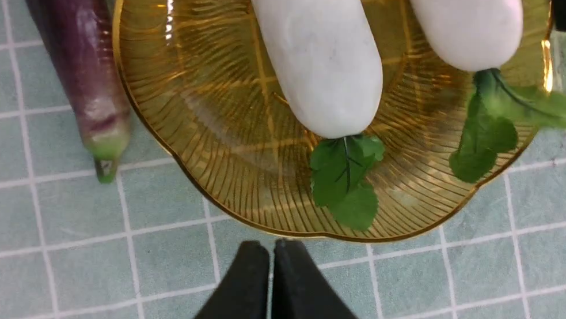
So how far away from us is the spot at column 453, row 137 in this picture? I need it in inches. 12.9 in.
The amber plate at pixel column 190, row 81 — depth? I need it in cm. 31.0 cm.
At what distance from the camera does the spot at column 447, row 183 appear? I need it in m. 0.311 m.
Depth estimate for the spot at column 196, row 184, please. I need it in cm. 27.5 cm.
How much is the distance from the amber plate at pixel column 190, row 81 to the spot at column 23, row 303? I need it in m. 0.161 m.
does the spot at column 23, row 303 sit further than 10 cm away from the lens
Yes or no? Yes.
